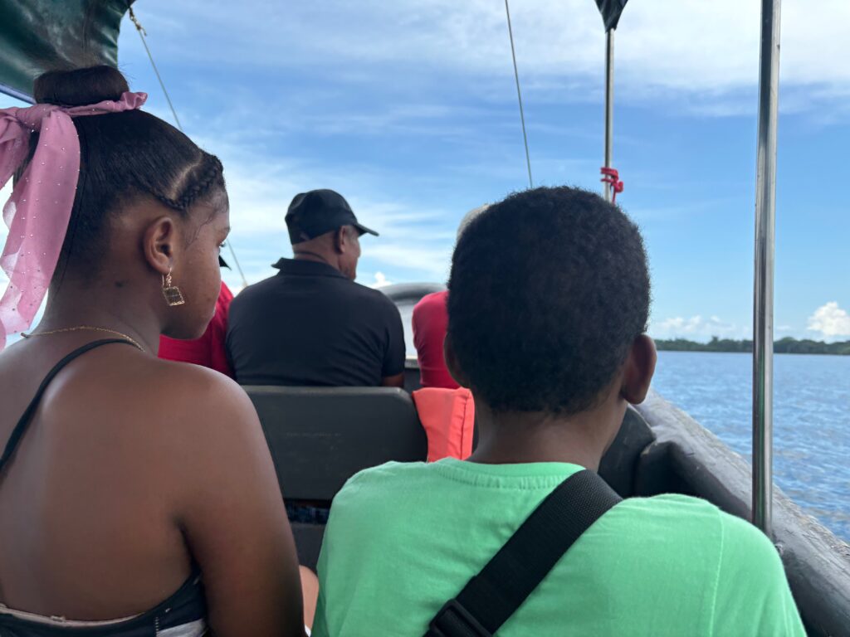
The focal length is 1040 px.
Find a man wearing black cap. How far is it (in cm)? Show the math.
Location: (317, 309)
Opposite edges: (312, 384), (324, 190)
Size in the image = sqrt((324 - 312)^2 + (384 - 190)^2) = 194 px
True size ≈ 47.2 cm
Depth = focal length * true size / size in the image = 1040 * 47.2 / 194 = 253.0 cm
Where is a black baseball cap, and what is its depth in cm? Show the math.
Location: (319, 216)
Opposite edges: (286, 217), (376, 232)
Size in the image = sqrt((376 - 286)^2 + (232 - 217)^2) = 91 px
True size ≈ 25.2 cm
Depth = focal length * true size / size in the image = 1040 * 25.2 / 91 = 288.0 cm
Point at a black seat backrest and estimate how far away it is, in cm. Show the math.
Location: (334, 434)
Opposite edges: (266, 439), (422, 429)
Size in the image = sqrt((422 - 266)^2 + (439 - 429)^2) = 156 px
True size ≈ 36.2 cm
Depth = focal length * true size / size in the image = 1040 * 36.2 / 156 = 241.3 cm
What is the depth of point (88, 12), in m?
2.24
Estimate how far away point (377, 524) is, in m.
1.24
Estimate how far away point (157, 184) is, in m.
1.46
